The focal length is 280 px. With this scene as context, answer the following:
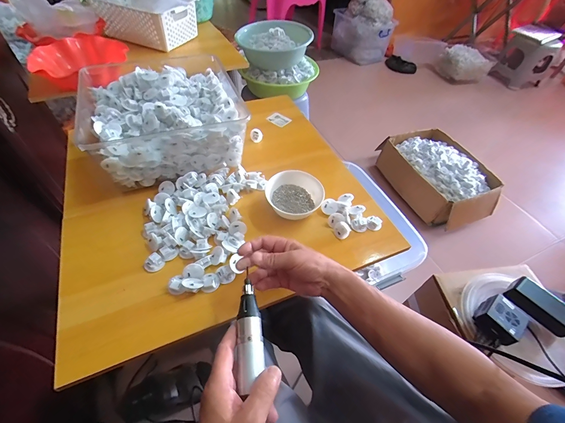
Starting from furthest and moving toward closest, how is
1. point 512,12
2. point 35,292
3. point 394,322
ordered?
point 512,12 > point 35,292 > point 394,322

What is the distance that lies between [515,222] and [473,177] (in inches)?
10.24

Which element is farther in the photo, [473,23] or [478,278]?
[473,23]

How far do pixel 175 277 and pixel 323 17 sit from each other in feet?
7.104

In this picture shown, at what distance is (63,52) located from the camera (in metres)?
0.734

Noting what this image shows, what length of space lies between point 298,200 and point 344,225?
111 millimetres

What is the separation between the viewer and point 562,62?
5.269 ft

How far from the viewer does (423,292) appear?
727 millimetres

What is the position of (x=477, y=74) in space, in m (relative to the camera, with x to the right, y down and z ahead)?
(1.207, -0.847, 1.739)

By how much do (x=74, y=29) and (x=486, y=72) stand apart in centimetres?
205.3

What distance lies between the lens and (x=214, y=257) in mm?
486

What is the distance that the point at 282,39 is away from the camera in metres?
1.052

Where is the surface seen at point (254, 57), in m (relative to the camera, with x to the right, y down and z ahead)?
(-0.107, -0.583, 1.060)

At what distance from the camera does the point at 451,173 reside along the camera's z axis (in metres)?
1.105

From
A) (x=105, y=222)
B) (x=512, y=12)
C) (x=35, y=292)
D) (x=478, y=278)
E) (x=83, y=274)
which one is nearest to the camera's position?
(x=83, y=274)

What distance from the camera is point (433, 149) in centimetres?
118.3

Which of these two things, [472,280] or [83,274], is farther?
[472,280]

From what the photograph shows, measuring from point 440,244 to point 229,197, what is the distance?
935mm

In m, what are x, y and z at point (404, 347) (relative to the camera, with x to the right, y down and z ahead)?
(0.157, 0.175, 0.362)

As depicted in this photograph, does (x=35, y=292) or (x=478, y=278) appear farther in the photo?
(x=478, y=278)

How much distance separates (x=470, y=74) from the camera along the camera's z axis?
179.7 centimetres

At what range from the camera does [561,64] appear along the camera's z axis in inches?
63.61

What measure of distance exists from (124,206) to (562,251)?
1504 mm
